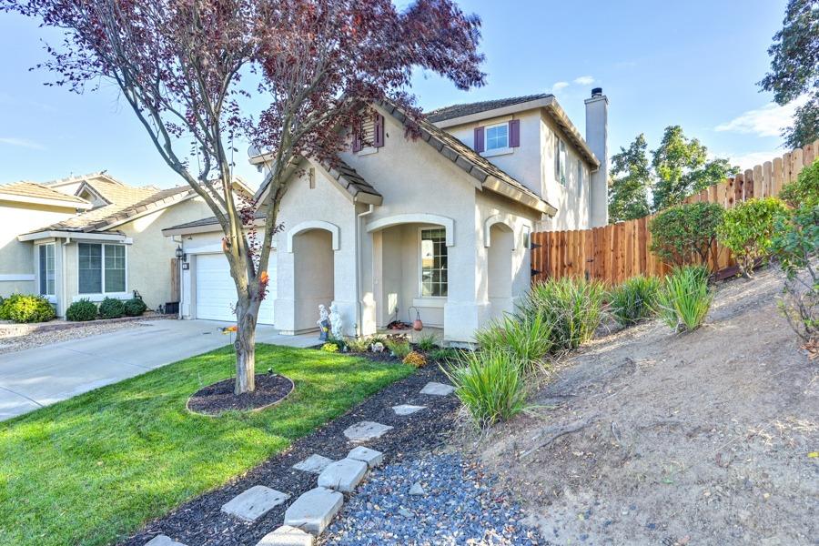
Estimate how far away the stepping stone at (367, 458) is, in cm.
398.2
